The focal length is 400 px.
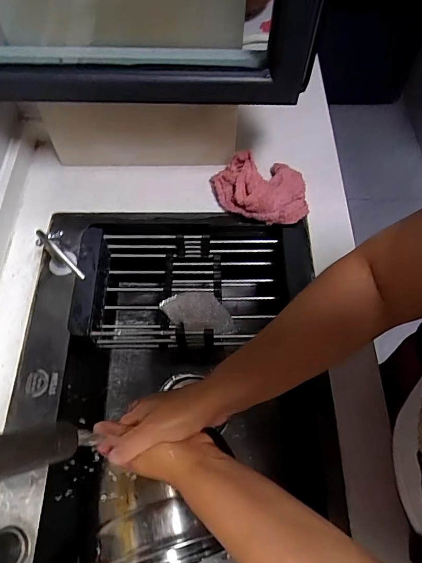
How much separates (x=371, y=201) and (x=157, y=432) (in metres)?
1.408

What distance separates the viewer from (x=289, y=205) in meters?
0.656

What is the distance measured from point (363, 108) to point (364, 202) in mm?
345

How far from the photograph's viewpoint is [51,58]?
509 mm

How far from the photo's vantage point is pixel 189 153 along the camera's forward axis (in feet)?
2.297

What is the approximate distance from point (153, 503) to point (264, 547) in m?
0.207

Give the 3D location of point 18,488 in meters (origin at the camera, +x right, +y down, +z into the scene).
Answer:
(-0.234, 0.252, 0.482)

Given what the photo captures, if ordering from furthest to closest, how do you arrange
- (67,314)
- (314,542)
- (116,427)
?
(67,314) → (116,427) → (314,542)

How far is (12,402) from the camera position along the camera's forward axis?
546mm

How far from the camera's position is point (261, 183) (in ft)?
2.144

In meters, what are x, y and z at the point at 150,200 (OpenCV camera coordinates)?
(-0.106, -0.141, 0.689)

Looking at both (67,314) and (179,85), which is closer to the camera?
(179,85)

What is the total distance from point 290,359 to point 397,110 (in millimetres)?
1492

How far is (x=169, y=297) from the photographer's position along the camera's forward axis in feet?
2.230

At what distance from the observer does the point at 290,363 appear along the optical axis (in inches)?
15.27

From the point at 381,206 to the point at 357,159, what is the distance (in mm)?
202

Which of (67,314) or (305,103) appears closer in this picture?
(67,314)

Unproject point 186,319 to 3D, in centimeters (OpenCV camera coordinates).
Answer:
(-4.0, 6.3, 65.9)

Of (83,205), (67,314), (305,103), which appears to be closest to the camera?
(67,314)

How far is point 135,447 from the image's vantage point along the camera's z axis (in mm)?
365

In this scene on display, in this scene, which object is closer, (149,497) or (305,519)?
(305,519)

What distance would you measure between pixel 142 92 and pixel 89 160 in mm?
229

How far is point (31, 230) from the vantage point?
0.663 m
